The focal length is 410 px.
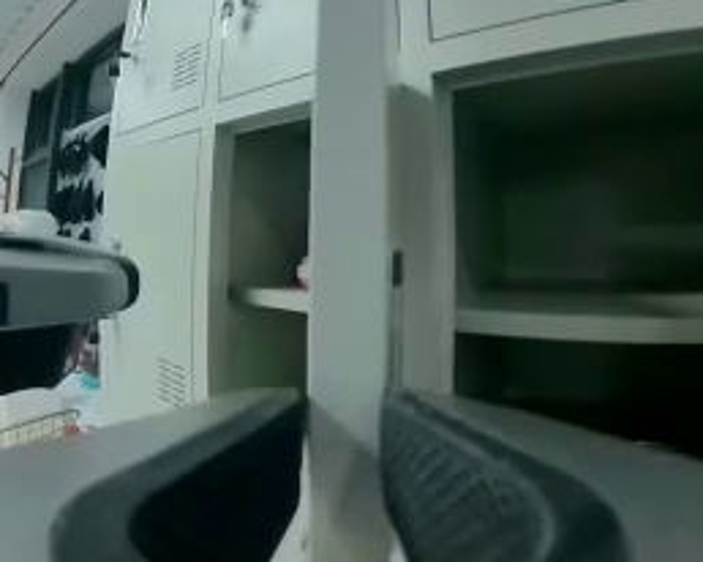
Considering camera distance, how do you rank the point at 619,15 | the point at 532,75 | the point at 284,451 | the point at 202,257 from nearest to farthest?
1. the point at 284,451
2. the point at 619,15
3. the point at 532,75
4. the point at 202,257

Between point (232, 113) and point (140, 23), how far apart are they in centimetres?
37.4

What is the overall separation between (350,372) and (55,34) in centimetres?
341.4

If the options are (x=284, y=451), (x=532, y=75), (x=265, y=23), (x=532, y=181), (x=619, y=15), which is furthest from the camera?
(x=532, y=181)

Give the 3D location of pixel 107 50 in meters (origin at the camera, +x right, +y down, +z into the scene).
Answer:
(-1.807, -1.607, 2.384)

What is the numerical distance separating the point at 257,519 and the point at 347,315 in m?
0.06

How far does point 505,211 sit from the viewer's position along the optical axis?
0.66m

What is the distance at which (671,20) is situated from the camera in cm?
21.0

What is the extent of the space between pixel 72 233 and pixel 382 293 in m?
3.10

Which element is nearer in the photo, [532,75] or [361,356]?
[361,356]

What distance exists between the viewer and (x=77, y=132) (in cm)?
252.4

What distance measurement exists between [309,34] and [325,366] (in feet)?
1.30

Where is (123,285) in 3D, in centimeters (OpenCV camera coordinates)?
(-10.3, 0.5, 17.3)

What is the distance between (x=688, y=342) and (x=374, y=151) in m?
0.31

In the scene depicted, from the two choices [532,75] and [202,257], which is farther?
[202,257]

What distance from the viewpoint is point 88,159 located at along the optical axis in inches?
93.63

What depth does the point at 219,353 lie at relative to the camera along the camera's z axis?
515 millimetres

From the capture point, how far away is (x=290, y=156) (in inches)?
22.86

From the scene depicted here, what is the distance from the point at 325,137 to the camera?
0.11 meters

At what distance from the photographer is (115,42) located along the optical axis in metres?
2.30

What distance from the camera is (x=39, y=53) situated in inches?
95.76

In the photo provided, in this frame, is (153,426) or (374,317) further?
(374,317)

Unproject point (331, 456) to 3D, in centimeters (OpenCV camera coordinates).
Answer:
(-0.6, 5.2, 12.2)
